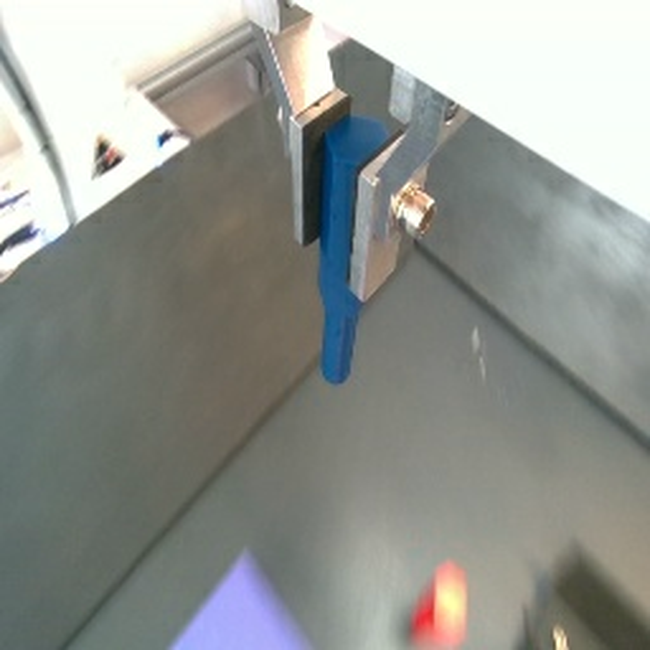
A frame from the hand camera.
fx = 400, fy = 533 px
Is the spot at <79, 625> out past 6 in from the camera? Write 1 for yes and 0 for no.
1
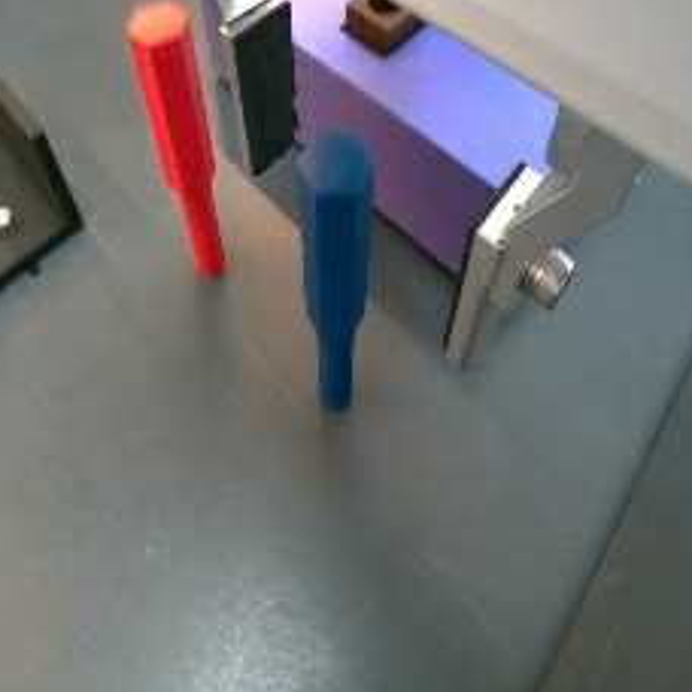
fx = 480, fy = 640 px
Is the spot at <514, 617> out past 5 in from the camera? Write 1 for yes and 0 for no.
1
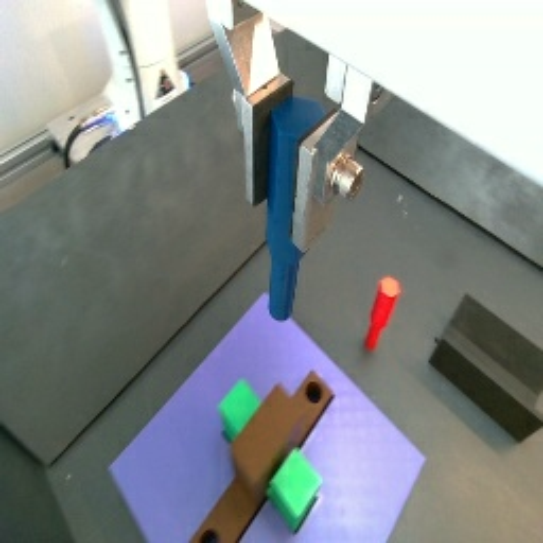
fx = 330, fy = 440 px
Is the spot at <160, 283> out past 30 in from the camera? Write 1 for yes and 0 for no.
0
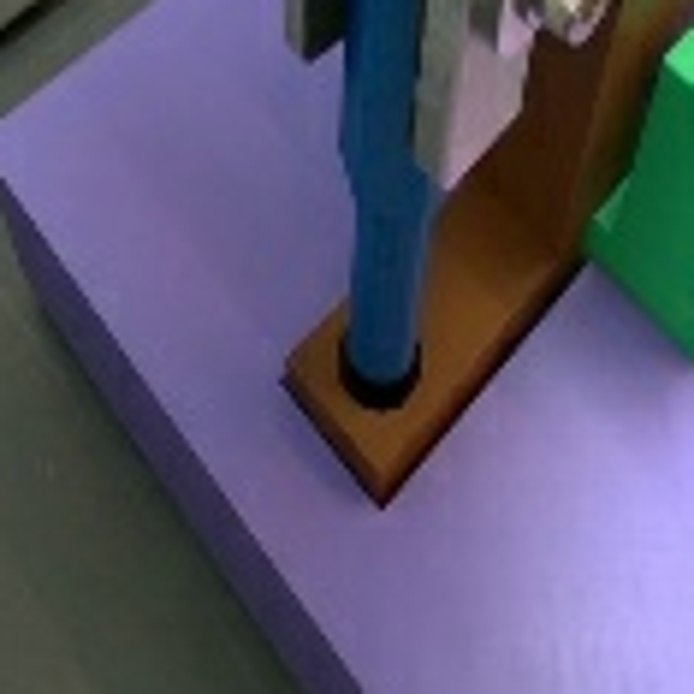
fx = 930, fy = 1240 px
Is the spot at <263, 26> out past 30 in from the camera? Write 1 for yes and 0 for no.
0
